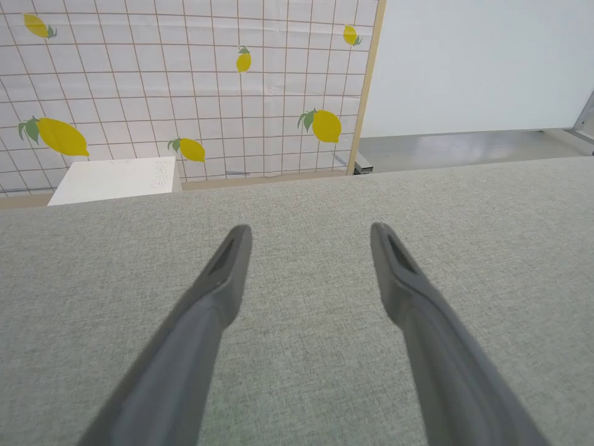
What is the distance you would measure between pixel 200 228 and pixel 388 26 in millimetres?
887

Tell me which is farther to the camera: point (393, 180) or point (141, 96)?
point (141, 96)

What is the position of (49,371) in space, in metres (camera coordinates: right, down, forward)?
(-0.111, 0.067, 0.133)

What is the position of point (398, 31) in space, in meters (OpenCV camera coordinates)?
(0.293, -0.554, 0.838)

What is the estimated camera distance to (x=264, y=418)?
0.123 metres

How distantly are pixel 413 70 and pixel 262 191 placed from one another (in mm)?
897

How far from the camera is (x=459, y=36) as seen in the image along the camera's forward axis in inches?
35.12

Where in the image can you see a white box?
(116, 179)

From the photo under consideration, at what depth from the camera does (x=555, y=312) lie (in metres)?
0.171

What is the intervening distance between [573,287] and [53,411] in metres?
0.286

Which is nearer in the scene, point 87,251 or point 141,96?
point 87,251

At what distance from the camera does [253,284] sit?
0.177 m

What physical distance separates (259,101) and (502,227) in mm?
591

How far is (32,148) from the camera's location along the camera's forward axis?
625 millimetres

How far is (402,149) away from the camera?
1.119m

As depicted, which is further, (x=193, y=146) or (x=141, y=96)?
(x=193, y=146)

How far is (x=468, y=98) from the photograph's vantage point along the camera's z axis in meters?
1.047

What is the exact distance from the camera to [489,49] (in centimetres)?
94.8
